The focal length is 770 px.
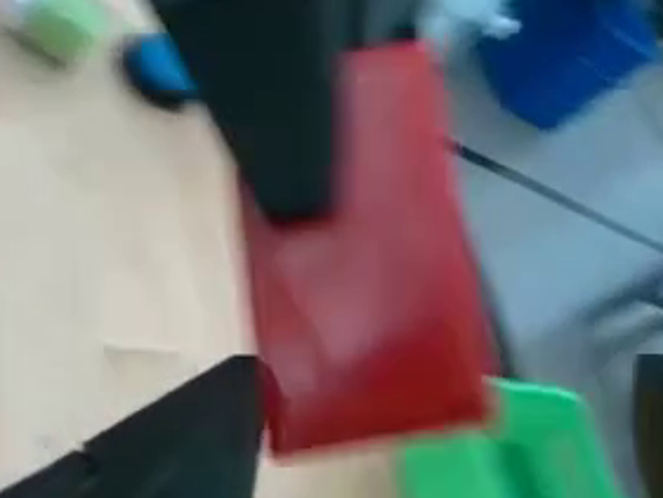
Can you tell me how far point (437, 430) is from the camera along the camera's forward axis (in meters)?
0.111

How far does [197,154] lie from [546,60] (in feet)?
8.926

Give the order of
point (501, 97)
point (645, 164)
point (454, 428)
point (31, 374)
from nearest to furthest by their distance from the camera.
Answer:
point (454, 428), point (31, 374), point (501, 97), point (645, 164)

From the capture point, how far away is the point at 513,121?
301.4cm

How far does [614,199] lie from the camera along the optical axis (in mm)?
3384

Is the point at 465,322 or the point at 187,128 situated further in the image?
the point at 187,128

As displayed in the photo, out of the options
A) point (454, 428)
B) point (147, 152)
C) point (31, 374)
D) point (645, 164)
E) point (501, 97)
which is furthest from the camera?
point (645, 164)

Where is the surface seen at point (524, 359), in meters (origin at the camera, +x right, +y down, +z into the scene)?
(0.552, 0.315, 2.141)

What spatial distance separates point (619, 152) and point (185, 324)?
384.6 centimetres

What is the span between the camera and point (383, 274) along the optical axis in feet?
0.374

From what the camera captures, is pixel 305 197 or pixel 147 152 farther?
pixel 147 152

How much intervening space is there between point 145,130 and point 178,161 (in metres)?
0.021

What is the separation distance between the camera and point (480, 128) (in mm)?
2755

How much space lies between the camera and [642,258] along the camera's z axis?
328.9 cm

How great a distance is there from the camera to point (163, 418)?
0.273 feet

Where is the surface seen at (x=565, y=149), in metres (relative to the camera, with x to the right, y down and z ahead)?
(1.022, -0.432, 3.279)

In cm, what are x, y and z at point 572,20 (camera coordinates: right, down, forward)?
(90.2, -85.5, 280.4)

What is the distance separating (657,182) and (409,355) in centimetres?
430.1

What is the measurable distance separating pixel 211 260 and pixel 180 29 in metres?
0.256

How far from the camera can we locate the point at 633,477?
7.345 feet

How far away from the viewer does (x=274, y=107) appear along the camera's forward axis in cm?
11.2

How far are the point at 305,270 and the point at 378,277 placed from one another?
0.036ft

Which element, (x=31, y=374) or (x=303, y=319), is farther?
(x=31, y=374)
